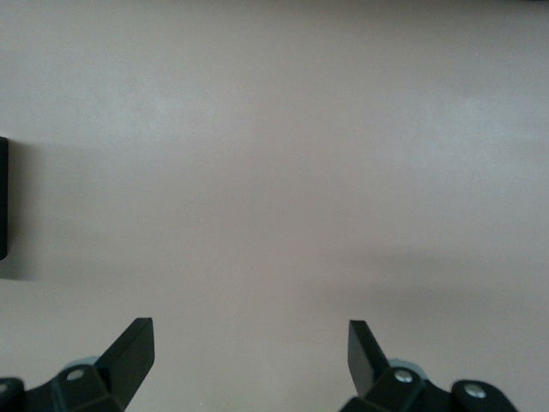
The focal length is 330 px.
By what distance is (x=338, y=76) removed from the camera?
56.6cm

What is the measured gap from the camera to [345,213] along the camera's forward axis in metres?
0.59

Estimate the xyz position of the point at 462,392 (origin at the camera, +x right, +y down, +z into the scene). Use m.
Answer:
(0.054, 0.054, 0.096)

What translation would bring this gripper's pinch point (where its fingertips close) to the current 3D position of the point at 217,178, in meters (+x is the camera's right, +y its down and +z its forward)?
(-0.094, -0.110, 0.425)

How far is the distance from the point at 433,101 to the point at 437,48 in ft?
0.29

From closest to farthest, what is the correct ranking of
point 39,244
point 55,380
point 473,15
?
point 55,380
point 473,15
point 39,244

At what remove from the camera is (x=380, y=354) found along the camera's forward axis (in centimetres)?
11.7

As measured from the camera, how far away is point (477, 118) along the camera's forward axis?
574 millimetres

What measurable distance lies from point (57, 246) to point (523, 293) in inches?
34.21

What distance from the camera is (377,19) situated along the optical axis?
554 millimetres

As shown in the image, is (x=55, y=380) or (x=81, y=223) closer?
(x=55, y=380)

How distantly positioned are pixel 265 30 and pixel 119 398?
22.48 inches

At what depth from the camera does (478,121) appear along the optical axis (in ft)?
1.88

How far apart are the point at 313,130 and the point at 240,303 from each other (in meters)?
0.34

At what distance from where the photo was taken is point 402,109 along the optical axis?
22.54 inches

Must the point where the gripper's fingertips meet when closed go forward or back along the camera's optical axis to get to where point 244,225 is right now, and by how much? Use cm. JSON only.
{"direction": "forward", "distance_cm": 43.5}

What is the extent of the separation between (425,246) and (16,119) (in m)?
0.76

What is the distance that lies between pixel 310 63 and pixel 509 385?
0.71 m

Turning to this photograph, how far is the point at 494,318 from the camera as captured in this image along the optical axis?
2.028 feet

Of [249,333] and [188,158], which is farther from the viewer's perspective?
[249,333]

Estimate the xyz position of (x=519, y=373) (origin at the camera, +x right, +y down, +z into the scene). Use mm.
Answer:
(465, 319, 631)

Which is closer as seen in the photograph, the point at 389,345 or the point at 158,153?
the point at 158,153

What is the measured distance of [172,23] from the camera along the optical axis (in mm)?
557

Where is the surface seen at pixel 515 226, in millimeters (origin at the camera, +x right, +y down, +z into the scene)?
(433, 34, 597)

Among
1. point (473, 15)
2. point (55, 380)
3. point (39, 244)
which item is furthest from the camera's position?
point (39, 244)

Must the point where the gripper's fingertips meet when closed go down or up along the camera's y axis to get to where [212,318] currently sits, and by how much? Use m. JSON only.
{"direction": "down", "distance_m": 0.149}

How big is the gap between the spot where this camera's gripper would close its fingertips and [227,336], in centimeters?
50.3
